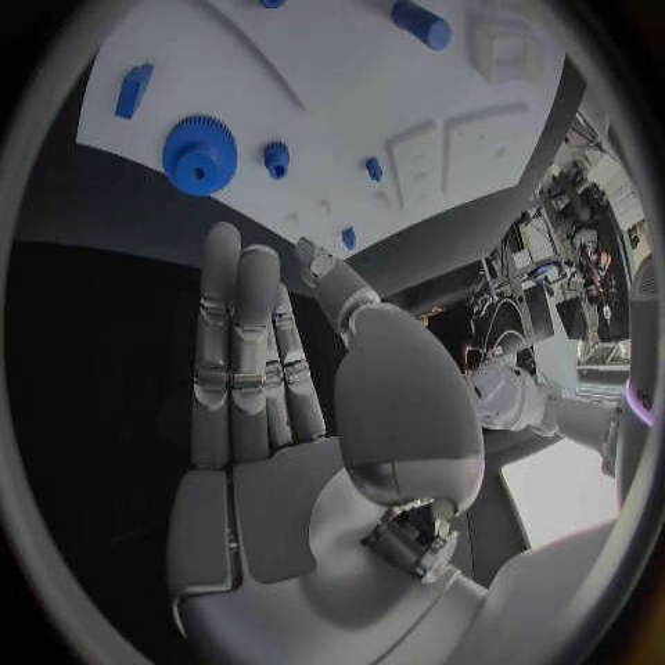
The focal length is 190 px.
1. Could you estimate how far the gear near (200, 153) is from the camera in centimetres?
I'd say 9 cm.
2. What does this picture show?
A grey robotic hand is held open near a pale surface with blue gears and other blue parts on it, with cluttered equipment off to the right.
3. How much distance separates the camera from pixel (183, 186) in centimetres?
I'd estimate 10 cm.
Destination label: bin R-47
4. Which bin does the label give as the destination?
R-47
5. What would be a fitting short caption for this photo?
Robot hand beside blue parts
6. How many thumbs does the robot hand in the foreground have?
One
